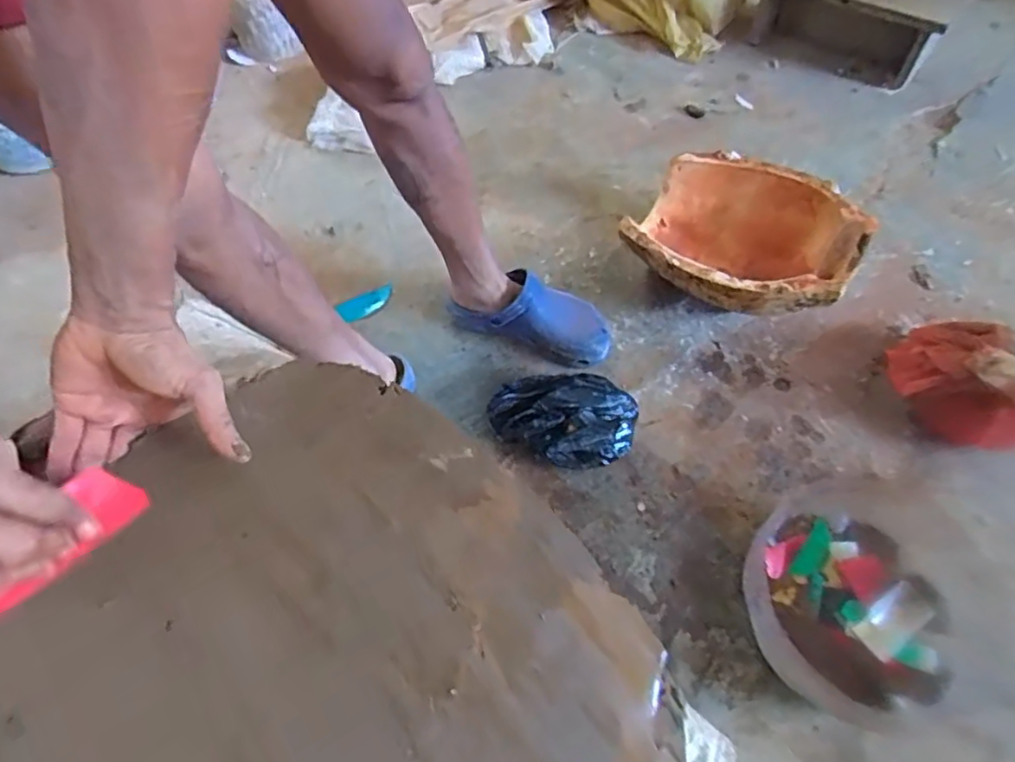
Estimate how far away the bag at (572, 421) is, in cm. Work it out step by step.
Endpoints: (487, 416), (639, 416)
True size ~ 21.6 cm
Size in pixels = 639 - 487 = 152 px
Focal length ~ 620 px
Depth = focal length * true size / size in pixels = 620 * 21.6 / 152 = 88.1 cm
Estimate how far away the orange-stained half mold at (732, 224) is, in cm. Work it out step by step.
Endpoints: (619, 229), (876, 229)
True size ~ 41.6 cm
Size in pixels = 876 - 619 = 257 px
Depth = focal length * true size / size in pixels = 620 * 41.6 / 257 = 100.4 cm
